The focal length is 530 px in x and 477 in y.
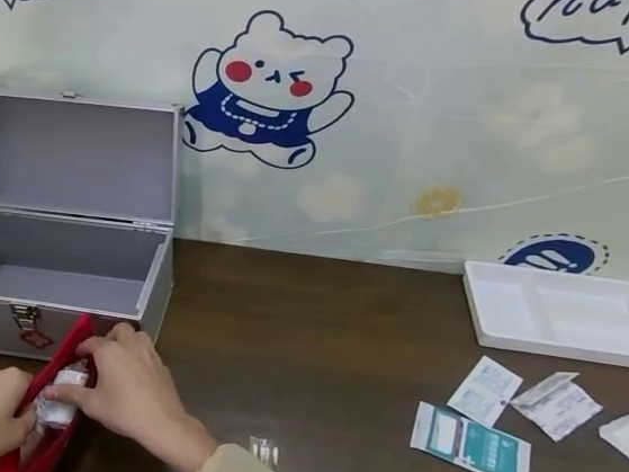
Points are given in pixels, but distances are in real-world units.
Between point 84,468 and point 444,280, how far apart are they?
0.55 metres

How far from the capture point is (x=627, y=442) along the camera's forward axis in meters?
0.64

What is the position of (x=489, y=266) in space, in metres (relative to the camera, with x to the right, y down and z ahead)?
(0.238, 0.047, 0.800)

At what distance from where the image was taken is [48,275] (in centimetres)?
65.3

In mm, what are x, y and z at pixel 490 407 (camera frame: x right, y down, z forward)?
(195, 216, 651)

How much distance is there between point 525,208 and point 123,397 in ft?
1.82

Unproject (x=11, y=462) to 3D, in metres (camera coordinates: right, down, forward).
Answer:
(-0.235, 0.197, 0.380)

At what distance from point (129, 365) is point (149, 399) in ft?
0.12

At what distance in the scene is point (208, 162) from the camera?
2.236 ft

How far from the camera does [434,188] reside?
2.314 ft

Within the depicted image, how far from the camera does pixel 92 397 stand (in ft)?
1.35

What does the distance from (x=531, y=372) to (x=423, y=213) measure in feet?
0.82

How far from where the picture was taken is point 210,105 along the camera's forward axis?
0.61 m

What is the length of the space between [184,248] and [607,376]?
0.59m

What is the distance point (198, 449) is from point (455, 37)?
47.8 cm

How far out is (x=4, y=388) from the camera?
1.226 ft

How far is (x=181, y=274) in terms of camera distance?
0.79m

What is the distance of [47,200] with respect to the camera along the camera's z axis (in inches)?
25.30
